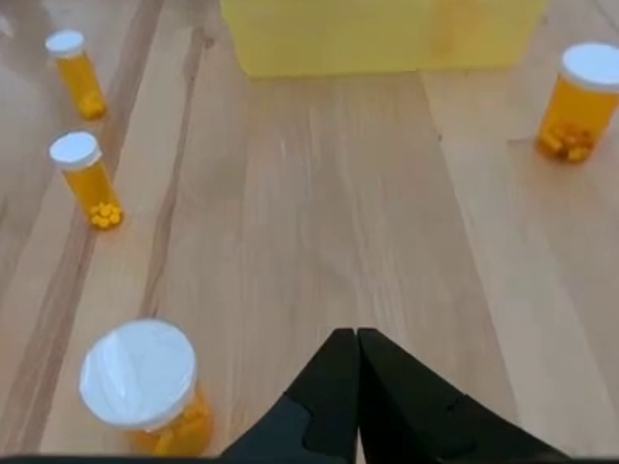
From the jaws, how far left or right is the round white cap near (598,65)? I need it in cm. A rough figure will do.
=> Right: 17cm.
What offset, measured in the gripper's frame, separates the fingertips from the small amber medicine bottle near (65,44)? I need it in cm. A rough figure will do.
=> Left: 18cm, then up: 7cm, then forward: 30cm.
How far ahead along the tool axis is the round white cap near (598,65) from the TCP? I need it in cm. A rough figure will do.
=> 24cm.
